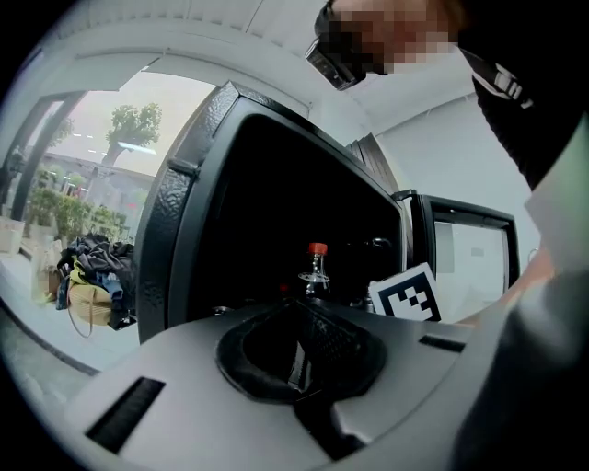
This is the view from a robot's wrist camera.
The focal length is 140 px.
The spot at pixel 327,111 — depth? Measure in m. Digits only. 1.084
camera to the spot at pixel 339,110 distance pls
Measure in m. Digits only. 1.213
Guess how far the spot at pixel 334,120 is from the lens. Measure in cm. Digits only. 111.6
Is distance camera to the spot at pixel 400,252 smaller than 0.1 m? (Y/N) N.
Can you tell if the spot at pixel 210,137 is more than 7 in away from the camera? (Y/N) N.
